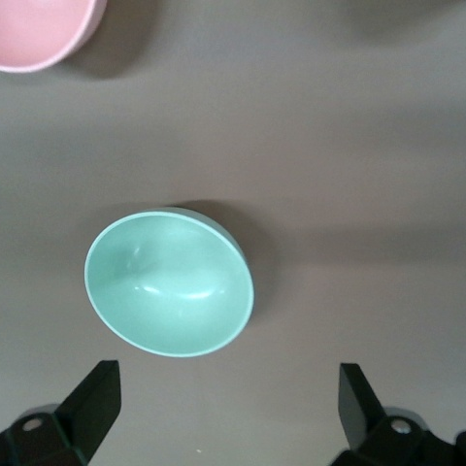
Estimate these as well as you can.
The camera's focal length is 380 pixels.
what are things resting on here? the mint green bowl and the pink bowl are both on a plain greyish surface.
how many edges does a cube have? 12 edges
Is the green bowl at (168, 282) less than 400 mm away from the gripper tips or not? Yes.
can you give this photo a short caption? a gripper looks down at a mint bowl, with a pink one peeking in at the corner.
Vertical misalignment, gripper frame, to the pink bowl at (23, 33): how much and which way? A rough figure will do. Up: 186 mm.
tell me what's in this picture a mint green bowl and part of a pink bowl sit on a plain greyish surface, with two black gripper fingers at the bottom edge.
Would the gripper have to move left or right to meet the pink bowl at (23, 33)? Left.
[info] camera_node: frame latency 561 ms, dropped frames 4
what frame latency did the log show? 561 ms
